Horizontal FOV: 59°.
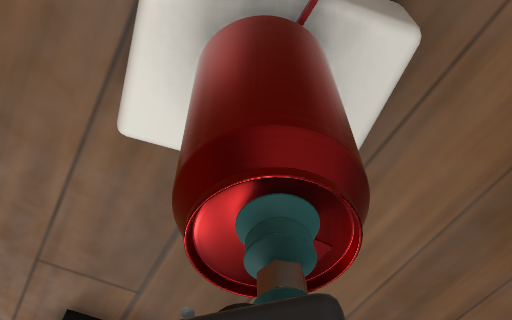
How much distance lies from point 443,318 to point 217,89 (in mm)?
414

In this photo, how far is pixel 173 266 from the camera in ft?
1.389

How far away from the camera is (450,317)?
0.467 metres

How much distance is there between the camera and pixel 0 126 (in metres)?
0.334

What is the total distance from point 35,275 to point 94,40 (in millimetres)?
253

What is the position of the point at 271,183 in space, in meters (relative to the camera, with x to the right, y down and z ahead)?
(0.004, 0.007, 0.129)

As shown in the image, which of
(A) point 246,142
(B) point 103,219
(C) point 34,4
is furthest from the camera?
(B) point 103,219

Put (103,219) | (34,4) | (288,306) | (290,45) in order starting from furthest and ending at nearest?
1. (103,219)
2. (34,4)
3. (290,45)
4. (288,306)

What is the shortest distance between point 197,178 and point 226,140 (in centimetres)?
1.4

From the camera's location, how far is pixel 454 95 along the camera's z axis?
0.318 meters

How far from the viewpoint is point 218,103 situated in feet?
0.499

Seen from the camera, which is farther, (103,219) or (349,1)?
(103,219)

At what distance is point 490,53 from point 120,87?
0.248 m

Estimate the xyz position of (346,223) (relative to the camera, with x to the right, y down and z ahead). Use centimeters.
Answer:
(2.7, 1.9, 13.9)

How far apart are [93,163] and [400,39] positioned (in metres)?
0.240

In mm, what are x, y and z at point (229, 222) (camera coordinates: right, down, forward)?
(-8, 19, 138)

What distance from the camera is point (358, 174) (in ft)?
0.459

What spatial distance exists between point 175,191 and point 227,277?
0.035 meters

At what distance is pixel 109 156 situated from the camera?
0.350m

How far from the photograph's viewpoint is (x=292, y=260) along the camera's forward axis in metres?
0.120

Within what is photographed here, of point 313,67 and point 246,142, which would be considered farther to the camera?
point 313,67

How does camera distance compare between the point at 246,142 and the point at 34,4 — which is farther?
the point at 34,4

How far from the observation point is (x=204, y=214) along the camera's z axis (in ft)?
0.445
